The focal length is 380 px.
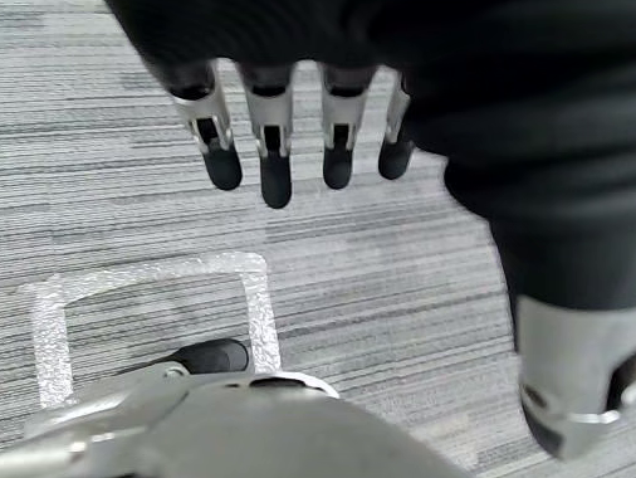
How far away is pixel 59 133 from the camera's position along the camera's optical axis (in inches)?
20.85

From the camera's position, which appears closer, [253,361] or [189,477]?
[189,477]

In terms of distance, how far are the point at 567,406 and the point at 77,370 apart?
572 mm

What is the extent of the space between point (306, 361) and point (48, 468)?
0.464 m

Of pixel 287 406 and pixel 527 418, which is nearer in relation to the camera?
pixel 527 418

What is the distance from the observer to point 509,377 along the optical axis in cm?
64.5

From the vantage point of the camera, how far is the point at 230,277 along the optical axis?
0.551m

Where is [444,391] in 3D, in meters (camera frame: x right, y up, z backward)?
(0.207, -0.250, -0.606)

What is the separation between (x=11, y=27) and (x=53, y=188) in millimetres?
232

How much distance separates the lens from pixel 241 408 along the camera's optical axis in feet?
0.393

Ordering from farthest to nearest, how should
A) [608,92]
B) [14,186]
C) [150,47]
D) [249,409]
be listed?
[14,186], [249,409], [150,47], [608,92]

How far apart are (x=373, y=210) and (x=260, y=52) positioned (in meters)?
0.565

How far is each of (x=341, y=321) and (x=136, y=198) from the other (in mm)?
349

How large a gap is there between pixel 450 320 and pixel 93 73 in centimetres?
66.0

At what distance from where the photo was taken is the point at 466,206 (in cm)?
6.1

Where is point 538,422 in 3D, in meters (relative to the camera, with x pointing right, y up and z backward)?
(0.045, -0.038, -0.076)

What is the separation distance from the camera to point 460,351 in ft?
2.055

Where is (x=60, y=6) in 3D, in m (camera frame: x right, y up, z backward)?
(-0.364, 0.327, -0.558)

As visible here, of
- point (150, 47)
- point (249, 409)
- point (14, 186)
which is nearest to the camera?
point (150, 47)

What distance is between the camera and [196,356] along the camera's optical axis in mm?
499

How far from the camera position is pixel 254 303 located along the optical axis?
1.812ft

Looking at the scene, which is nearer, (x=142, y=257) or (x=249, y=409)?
(x=249, y=409)

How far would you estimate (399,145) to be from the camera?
0.469ft
